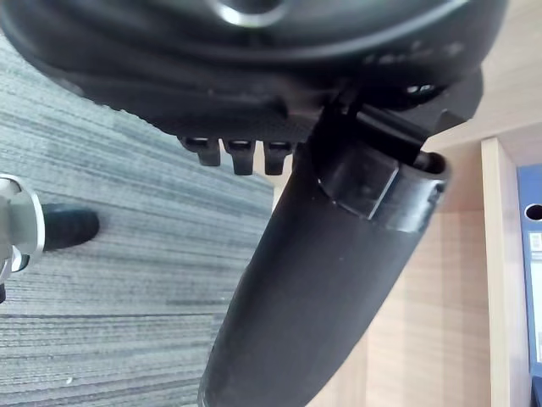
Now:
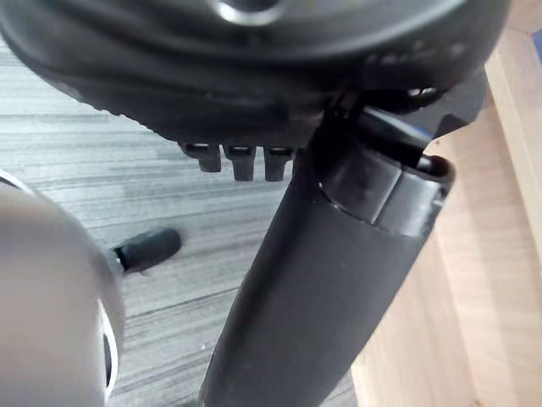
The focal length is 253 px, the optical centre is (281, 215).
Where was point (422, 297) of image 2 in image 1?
[340, 375]
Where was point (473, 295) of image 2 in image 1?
[387, 385]
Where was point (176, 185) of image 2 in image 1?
[121, 167]
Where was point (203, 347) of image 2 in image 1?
[69, 382]
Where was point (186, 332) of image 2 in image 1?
[52, 357]
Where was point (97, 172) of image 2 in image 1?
[23, 112]
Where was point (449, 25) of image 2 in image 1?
on the gripper
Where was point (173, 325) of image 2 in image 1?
[36, 342]
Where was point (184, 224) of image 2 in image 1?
[109, 215]
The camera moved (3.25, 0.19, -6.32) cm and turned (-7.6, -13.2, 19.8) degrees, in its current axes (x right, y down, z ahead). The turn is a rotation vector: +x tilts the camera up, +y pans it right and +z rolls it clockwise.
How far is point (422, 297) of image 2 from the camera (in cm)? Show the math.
In image 1: (340, 375)
Lens distortion: small
Without the rotation = (340, 375) rotated by (7.6, 13.2, -19.8) degrees = (448, 306)
Shift in x = 448 - 422 = 26 px
Pixels from centre = 448 - 281 = 167 px
Depth = (focal length * move right - pixels from centre * move ahead) / shift = (253 * 3.25 - 167 * (-6.32)) / 26 = (822.25 - (-1055.44)) / 26 = 1877.69 / 26 = 72.2 cm
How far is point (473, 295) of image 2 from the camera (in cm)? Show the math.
In image 1: (387, 385)
Lens distortion: small
Without the rotation = (387, 385) rotated by (7.6, 13.2, -19.8) degrees = (506, 304)
Shift in x = 506 - 473 = 33 px
Pixels from centre = 506 - 281 = 225 px
Depth = (focal length * move right - pixels from centre * move ahead) / shift = (253 * 3.25 - 225 * (-6.32)) / 33 = (822.25 - (-1422)) / 33 = 2244.25 / 33 = 68.0 cm
